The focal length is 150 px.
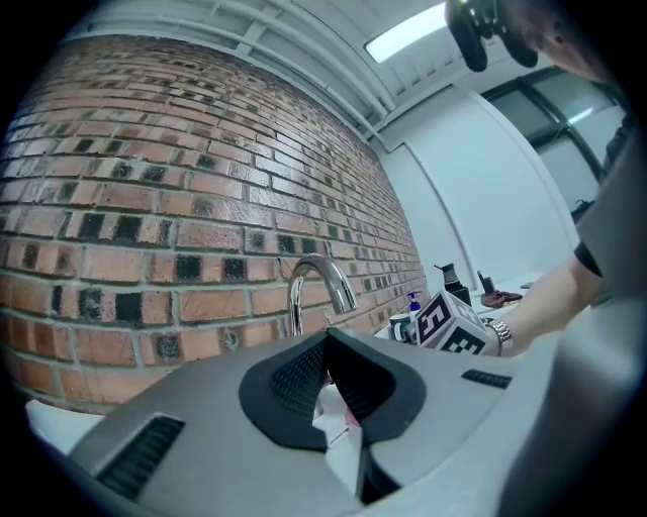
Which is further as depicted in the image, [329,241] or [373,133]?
[373,133]

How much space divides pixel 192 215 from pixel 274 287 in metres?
0.21

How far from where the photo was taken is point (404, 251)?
1.01 m

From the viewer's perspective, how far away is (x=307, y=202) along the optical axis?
1.491 ft

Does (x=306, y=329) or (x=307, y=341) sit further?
(x=306, y=329)

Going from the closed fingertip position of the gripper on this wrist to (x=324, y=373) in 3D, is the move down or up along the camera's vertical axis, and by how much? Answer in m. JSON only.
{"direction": "down", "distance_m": 0.031}

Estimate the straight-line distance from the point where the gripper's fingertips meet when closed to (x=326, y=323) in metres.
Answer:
0.28

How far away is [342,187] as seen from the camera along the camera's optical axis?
650 millimetres

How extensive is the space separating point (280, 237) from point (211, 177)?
0.21 metres

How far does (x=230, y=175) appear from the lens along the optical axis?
0.30 meters

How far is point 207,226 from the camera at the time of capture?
0.24 metres

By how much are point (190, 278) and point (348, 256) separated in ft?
1.41

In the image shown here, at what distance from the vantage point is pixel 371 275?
0.58 metres

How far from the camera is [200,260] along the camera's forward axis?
0.22m

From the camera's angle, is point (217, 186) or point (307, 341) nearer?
point (307, 341)

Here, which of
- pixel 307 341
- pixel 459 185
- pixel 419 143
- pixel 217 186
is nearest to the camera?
pixel 307 341

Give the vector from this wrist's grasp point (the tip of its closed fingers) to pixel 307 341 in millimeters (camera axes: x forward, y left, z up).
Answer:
(-23, 19, 0)

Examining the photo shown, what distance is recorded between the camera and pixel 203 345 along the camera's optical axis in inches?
7.09

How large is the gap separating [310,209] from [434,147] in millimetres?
1705

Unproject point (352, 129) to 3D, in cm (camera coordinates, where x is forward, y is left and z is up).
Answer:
(132.0, -28.4, 134.6)

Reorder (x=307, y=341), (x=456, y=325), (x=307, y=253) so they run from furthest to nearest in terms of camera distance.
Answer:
(x=307, y=253) → (x=456, y=325) → (x=307, y=341)

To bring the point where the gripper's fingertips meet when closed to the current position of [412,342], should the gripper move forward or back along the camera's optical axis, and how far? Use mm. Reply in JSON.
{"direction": "forward", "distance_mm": 69}

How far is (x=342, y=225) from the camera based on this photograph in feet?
1.79

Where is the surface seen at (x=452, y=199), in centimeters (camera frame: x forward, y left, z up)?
(110.4, -115.8, 52.7)

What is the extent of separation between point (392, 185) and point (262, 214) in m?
1.67

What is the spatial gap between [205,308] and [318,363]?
0.22 m

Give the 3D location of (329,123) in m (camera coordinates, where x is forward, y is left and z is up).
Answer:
(0.894, -0.027, 0.966)
